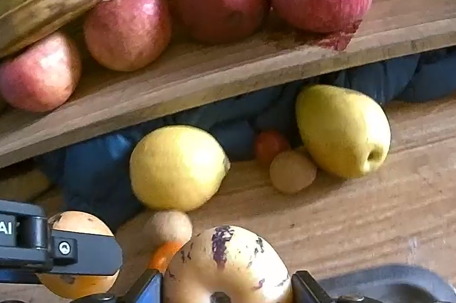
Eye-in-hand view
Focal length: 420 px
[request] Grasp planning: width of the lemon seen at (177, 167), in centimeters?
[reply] Best guess: 6.2 centimeters.
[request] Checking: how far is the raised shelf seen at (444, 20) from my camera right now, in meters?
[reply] The camera is 0.232 meters from the raised shelf seen at (444, 20).
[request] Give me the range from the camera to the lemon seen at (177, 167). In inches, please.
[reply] Roughly 9.7 inches.
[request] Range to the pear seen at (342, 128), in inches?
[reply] The depth is 8.9 inches.
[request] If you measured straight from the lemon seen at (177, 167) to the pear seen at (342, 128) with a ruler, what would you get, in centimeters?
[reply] Estimated: 9.9 centimeters.
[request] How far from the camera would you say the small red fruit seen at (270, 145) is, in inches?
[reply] Estimated at 10.7 inches.
